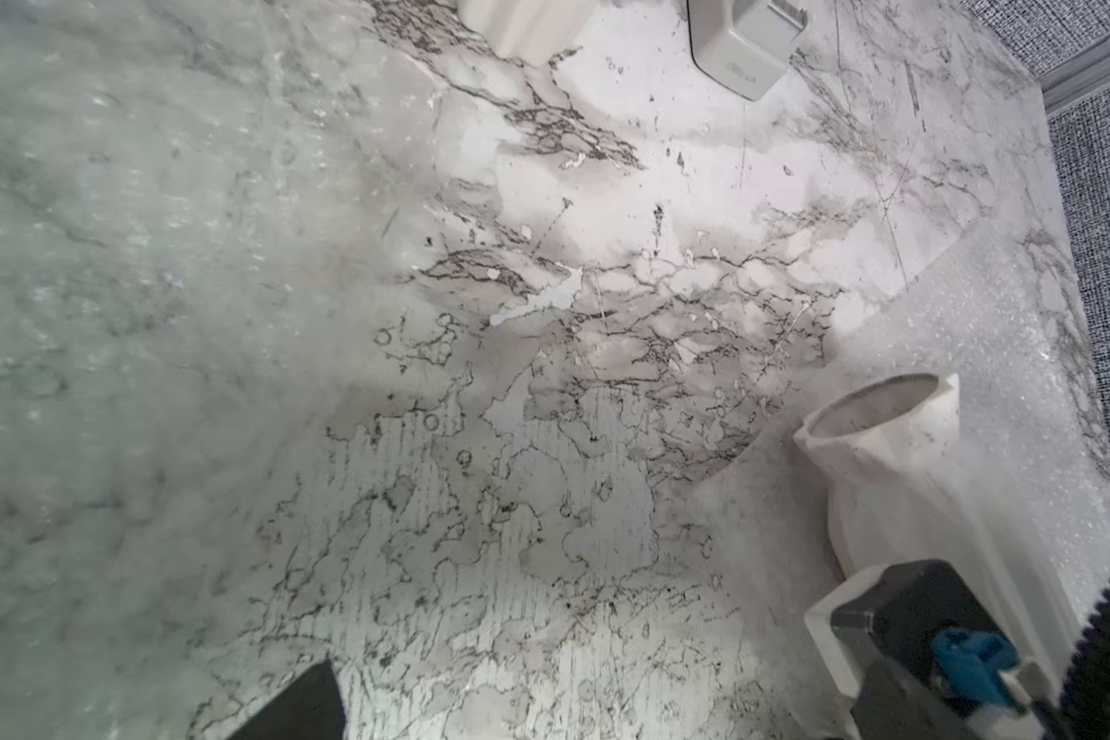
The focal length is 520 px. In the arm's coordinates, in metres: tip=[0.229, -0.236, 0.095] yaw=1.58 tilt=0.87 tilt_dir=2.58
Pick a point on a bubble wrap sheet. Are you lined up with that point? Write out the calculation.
Bubble wrap sheet: at (972, 321)
Spot straight below the gripper: (443, 616)
Offset right in the image ≈ 0.386 m
Offset up in the image ≈ 0.161 m
Image right, in the arm's axes = (cos(yaw), sin(yaw)) = (cos(1.58), sin(1.58)) = (-0.009, 1.000)
Image up, in the arm's axes = (-sin(yaw), cos(yaw)) = (-1.000, -0.009)
Move = offset right * image right + offset up * image up = 0.386 * (-0.009, 1.000) + 0.161 * (-1.000, -0.009) = (-0.164, 0.385) m
Target = tip + move = (0.229, -0.236) + (-0.164, 0.385) = (0.065, 0.149) m
Length of the move = sqrt((-0.164)^2 + 0.385^2) = 0.418 m
Lined up (within 0.02 m)? 0.418 >= 0.02, so no
